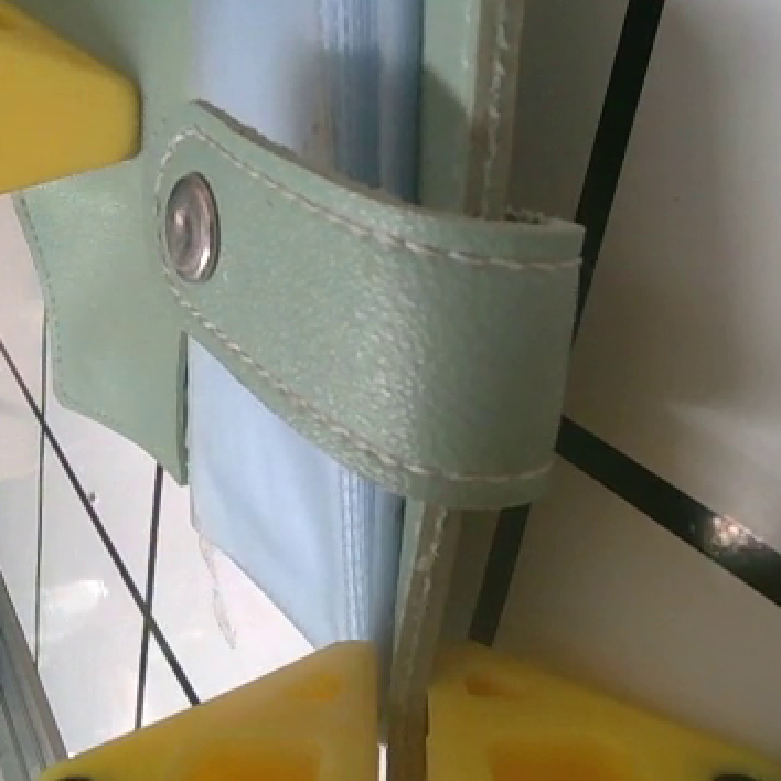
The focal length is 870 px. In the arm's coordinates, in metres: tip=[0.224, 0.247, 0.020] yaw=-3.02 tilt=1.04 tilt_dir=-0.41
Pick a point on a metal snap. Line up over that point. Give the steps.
Metal snap: at (193, 215)
Spot straight below the gripper: (484, 666)
Error right in the picture ≈ -0.002 m
Error up in the picture ≈ 0.050 m
Picture right, in the arm's axes = (cos(yaw), sin(yaw)) = (cos(-3.02), sin(-3.02)) = (-0.993, -0.121)
Picture up, in the arm's axes = (-sin(yaw), cos(yaw)) = (0.121, -0.993)
Move = error right · picture right + error up · picture up = -0.002 · (-0.993, -0.121) + 0.050 · (0.121, -0.993) = (0.008, -0.049) m
Goal = tip + move = (0.224, 0.247) + (0.008, -0.049) = (0.232, 0.198) m
Length of the move = √(0.008² + (-0.049)²) = 0.050 m
Already lined up (within 0.02 m)? 0.050 ≥ 0.02, so no
